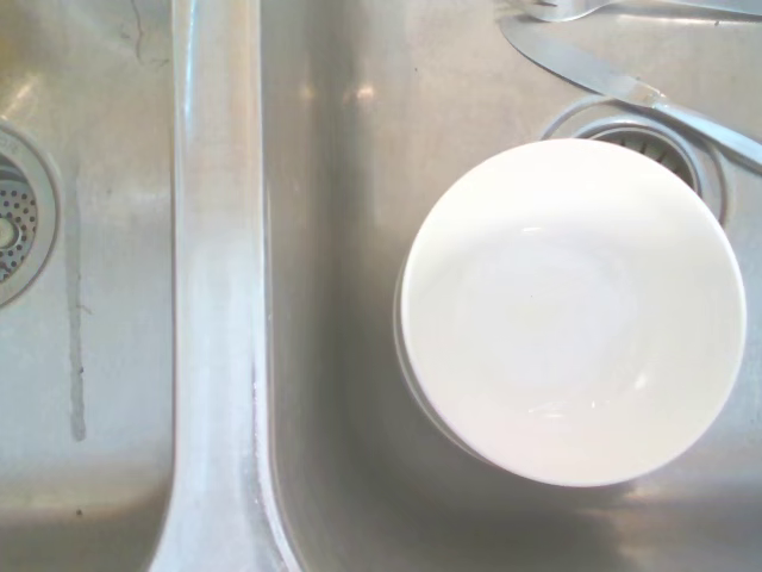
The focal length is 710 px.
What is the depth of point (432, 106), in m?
0.41
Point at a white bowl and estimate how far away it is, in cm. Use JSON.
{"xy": [573, 304], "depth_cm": 32.5}
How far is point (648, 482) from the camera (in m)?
0.40
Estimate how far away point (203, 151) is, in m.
0.22
